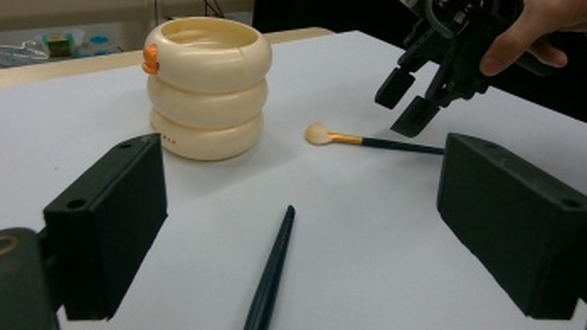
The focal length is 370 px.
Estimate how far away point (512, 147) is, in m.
0.403
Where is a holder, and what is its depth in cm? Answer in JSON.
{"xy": [207, 85], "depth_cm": 26.8}
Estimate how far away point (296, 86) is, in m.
0.467
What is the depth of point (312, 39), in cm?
63.9
